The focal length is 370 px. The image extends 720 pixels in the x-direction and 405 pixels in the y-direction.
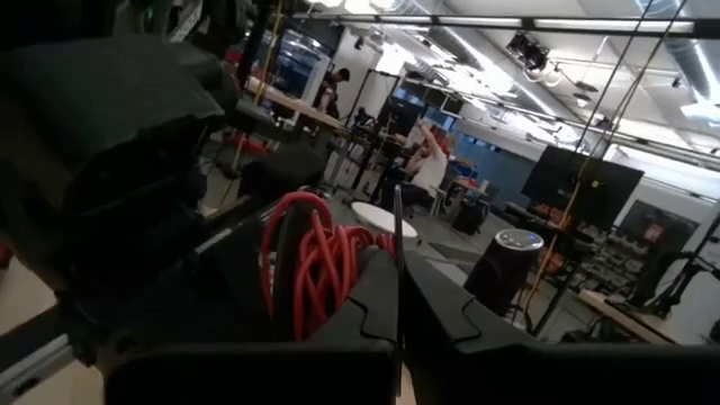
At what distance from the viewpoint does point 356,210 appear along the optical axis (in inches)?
79.08

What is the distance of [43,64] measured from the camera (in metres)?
0.100

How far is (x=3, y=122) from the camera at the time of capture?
10.4 centimetres

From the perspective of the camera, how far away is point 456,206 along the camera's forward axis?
5328 mm

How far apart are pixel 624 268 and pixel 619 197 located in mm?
2824

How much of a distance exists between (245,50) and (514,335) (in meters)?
1.472

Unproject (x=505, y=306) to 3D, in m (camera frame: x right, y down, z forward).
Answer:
(0.400, 0.287, 1.023)

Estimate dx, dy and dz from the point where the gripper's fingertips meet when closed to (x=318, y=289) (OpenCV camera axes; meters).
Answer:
(-0.024, 0.008, 0.004)

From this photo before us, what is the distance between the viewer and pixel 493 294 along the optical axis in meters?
1.008

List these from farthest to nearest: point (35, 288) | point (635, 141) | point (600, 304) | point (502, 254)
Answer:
point (635, 141) → point (600, 304) → point (502, 254) → point (35, 288)

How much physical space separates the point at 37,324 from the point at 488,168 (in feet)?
17.863

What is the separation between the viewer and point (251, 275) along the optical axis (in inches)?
5.84

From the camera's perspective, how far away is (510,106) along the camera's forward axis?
201.63 inches

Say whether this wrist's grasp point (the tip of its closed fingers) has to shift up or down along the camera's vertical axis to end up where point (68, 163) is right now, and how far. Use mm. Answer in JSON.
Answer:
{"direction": "up", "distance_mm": 30}

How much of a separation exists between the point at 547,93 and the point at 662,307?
3.289 metres

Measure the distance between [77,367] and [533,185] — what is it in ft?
9.309

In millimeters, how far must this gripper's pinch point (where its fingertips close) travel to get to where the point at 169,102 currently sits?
88

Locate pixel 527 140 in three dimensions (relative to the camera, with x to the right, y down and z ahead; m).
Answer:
(2.290, -0.900, 5.086)

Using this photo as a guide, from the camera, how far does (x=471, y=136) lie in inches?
209.17

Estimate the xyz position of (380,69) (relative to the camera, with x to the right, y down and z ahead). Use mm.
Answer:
(256, -1974, 5321)

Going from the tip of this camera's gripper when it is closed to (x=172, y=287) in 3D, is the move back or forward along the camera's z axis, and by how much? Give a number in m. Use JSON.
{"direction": "forward", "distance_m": 0.026}

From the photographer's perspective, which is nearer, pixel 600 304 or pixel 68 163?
pixel 68 163

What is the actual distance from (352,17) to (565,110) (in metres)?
3.220

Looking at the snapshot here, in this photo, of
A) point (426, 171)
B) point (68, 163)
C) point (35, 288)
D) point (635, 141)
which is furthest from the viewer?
point (635, 141)

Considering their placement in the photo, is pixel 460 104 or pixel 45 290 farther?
pixel 460 104

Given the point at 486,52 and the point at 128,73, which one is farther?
the point at 486,52

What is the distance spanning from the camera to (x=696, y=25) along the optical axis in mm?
2087
